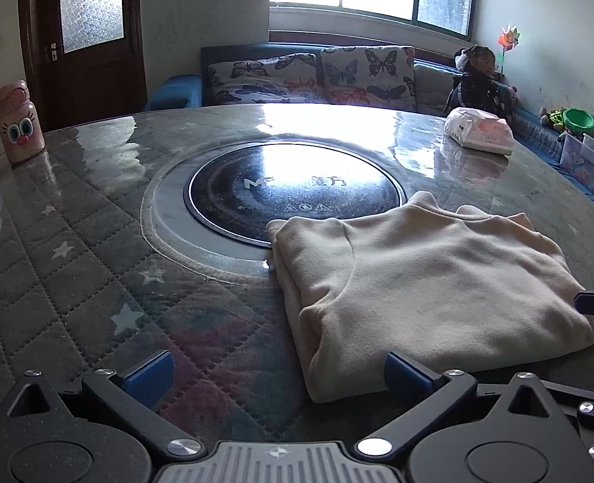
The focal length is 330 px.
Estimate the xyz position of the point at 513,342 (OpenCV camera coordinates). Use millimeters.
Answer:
(137, 59, 165)

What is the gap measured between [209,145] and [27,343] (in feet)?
1.109

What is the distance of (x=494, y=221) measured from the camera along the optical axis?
0.275m

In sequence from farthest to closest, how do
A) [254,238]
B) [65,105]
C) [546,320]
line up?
[65,105]
[254,238]
[546,320]

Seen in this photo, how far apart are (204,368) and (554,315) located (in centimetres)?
24.5

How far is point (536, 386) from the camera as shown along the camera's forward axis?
0.236ft

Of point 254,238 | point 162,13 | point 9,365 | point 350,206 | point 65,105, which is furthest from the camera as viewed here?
point 65,105

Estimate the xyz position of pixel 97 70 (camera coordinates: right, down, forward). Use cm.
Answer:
(-130.5, -119.7, 168.8)

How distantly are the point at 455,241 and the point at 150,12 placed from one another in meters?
2.093

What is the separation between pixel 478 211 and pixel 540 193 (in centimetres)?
24.4

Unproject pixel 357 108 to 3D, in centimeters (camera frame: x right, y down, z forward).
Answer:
(12.5, -27.4, 62.9)

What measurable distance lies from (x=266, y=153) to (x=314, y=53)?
163.7 centimetres

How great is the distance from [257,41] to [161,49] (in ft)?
1.908

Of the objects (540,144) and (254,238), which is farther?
(540,144)

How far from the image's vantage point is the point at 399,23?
7.514 ft

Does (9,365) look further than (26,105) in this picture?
No

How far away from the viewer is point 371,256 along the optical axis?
0.223m

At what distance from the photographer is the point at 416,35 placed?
2.370 m

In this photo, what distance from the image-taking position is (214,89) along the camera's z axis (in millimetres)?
1610

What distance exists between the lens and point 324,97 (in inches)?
69.51

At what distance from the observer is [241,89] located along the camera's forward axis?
62.91 inches

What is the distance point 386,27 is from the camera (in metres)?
2.299
